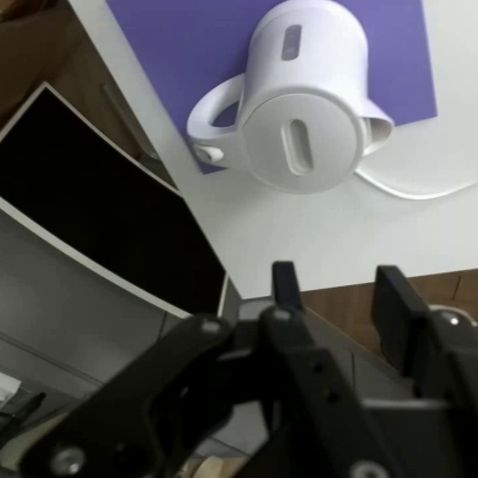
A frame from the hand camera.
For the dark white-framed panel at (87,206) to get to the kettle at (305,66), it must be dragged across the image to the right.
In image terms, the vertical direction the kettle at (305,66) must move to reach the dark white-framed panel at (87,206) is down.
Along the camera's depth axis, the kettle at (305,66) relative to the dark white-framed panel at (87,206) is closer.
